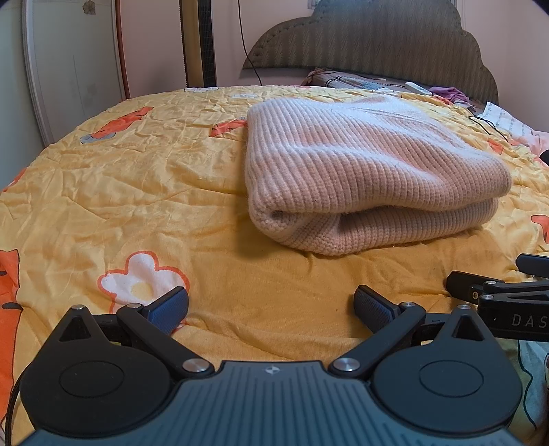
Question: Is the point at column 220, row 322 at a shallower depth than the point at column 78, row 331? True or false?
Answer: false

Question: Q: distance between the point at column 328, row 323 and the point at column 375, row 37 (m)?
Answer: 1.588

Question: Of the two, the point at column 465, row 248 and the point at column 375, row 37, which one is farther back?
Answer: point at column 375, row 37

